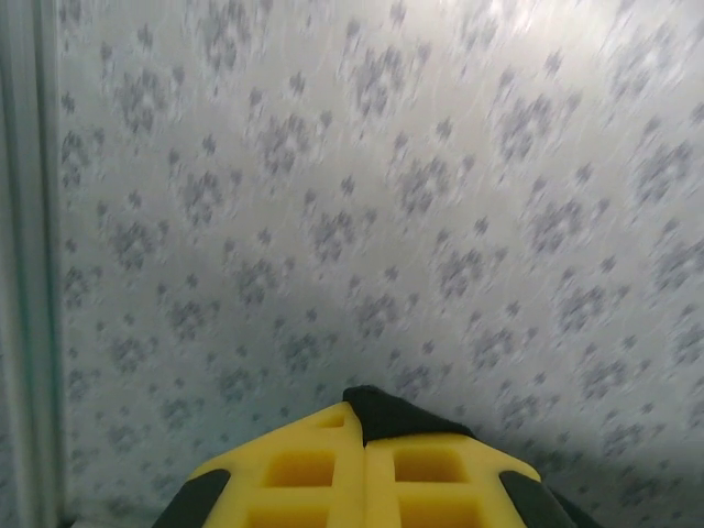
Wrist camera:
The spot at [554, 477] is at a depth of 48 cm.
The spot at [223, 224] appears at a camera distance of 38 cm.
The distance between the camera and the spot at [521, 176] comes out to 34 cm.
